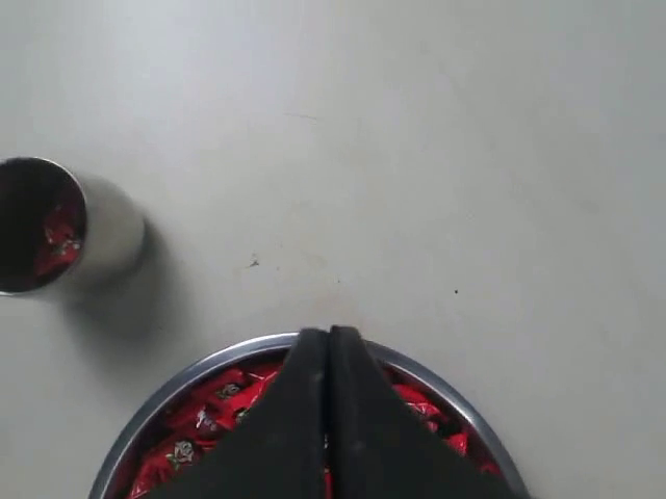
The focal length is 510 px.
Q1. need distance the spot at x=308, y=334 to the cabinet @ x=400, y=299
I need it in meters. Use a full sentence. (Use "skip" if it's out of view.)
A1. skip

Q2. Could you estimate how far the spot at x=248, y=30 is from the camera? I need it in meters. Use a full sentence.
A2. The range from the camera to the spot at x=248, y=30 is 0.337 metres.

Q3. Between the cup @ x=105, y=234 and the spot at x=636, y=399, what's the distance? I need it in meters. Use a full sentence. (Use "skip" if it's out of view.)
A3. The segment joining the cup @ x=105, y=234 and the spot at x=636, y=399 has a length of 0.306 metres.

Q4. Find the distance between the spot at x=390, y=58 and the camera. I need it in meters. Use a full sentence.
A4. The distance between the lens and the spot at x=390, y=58 is 0.332 metres.

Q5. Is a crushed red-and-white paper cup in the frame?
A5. No

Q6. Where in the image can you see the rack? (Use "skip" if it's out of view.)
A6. skip

